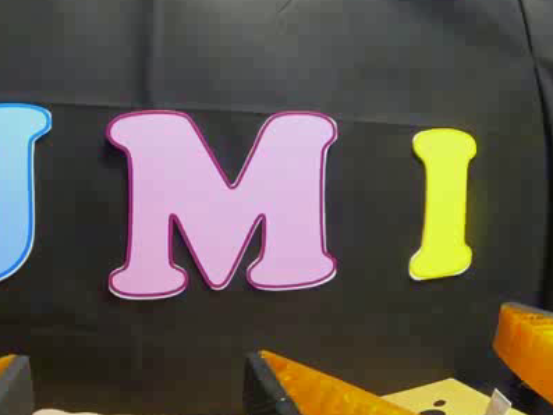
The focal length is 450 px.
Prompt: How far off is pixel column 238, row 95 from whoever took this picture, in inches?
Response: Maybe 26.1 in.

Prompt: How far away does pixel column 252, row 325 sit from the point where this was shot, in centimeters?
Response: Somewhere near 71.4 cm.

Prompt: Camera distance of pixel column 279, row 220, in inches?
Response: I'd say 27.6 in.

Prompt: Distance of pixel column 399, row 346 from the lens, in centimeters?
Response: Somewhere near 82.7 cm.

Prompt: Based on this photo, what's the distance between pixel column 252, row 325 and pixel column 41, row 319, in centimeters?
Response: They're about 33.7 cm apart.

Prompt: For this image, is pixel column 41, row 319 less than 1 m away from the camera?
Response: yes

